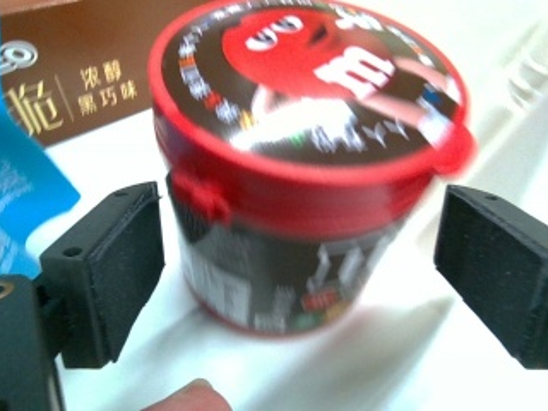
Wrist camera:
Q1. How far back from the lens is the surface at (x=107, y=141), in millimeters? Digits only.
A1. 158

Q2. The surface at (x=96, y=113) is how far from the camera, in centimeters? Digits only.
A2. 15.7

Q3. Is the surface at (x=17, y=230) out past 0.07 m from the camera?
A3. Yes

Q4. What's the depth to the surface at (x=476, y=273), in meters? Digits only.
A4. 0.083

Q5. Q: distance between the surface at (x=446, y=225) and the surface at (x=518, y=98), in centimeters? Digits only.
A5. 4.4

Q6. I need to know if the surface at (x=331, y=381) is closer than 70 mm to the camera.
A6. No

